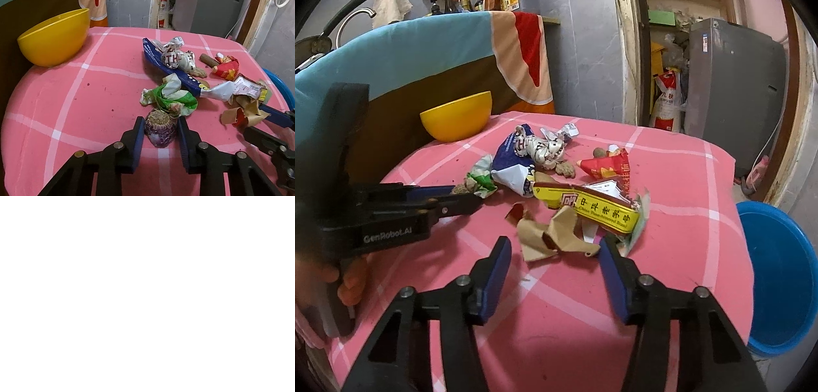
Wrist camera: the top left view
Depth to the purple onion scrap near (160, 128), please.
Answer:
The depth is 11 cm.
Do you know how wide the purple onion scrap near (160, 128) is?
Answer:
3 cm
